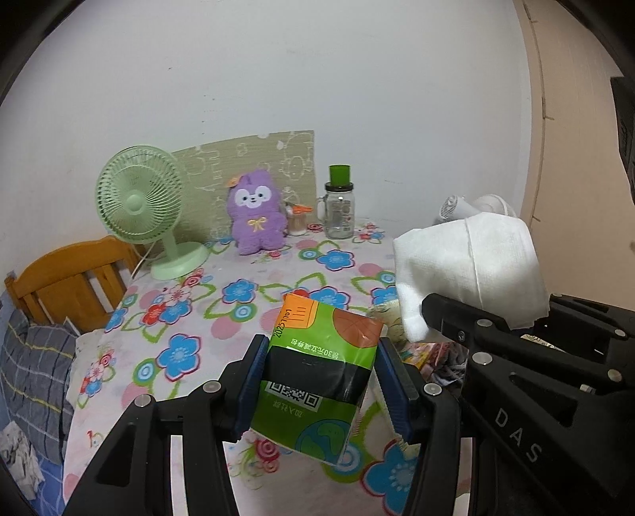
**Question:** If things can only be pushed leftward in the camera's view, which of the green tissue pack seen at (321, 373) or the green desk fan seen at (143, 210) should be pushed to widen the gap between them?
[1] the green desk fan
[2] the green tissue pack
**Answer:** 1

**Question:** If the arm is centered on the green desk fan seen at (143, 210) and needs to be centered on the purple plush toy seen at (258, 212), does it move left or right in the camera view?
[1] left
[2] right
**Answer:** 2

